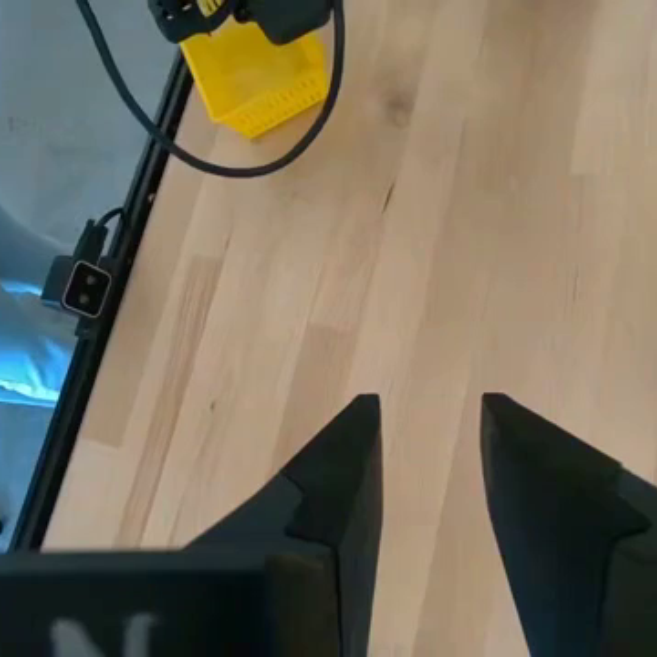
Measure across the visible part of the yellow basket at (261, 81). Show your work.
Actual span ≈ 11.9 cm
Opposite edges: (202, 95), (319, 45)
Apparent span = √((319 - 202)² + (95 - 45)²) = 127 px
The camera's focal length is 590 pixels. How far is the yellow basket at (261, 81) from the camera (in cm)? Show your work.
Depth = focal length × actual span / apparent span = 590 × 11.9 / 127 = 55.3 cm
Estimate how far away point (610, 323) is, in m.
0.448
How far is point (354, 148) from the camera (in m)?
0.544
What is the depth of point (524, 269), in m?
0.476
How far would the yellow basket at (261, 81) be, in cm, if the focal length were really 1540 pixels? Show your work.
Depth = focal length × actual span / apparent span = 1540 × 11.9 / 127 = 144.3 cm
